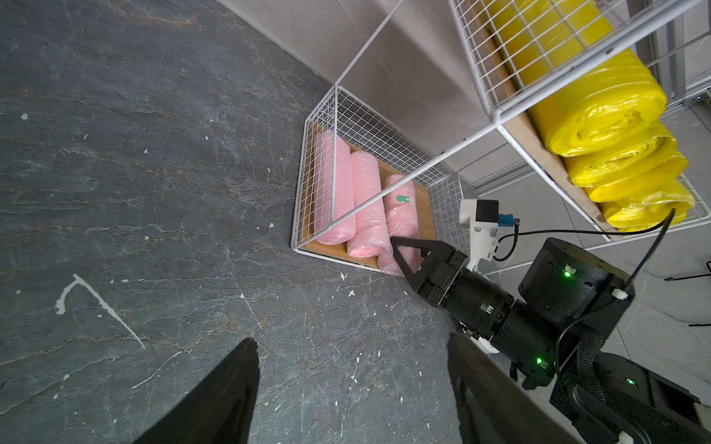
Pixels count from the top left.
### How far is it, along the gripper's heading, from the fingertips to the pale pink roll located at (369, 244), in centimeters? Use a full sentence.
Depth-wise, along the approach, the pale pink roll located at (369, 244) lies in front of the fingers by 18.9 cm.

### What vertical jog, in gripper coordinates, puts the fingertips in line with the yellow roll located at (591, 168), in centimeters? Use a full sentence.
The up/down offset of the yellow roll located at (591, 168) from the tool axis, in the gripper's frame, is 3.3 cm up.

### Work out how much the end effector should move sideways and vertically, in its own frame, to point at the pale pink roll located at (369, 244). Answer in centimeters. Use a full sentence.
The sideways and vertical offset from the gripper's axis to the pale pink roll located at (369, 244) is 1.7 cm right and 7.9 cm down.

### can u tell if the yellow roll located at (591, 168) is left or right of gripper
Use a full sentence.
Measured against the claw, the yellow roll located at (591, 168) lies right.

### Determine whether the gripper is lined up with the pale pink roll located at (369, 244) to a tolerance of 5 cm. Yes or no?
No.

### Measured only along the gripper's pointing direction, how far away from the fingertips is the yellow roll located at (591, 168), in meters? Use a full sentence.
For the fingertips to be even with the yellow roll located at (591, 168), the arm must advance 0.111 m.

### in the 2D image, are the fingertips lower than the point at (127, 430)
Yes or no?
No.

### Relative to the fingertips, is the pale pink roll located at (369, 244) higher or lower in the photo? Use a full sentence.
In the photo, the pale pink roll located at (369, 244) appears higher than the fingertips.

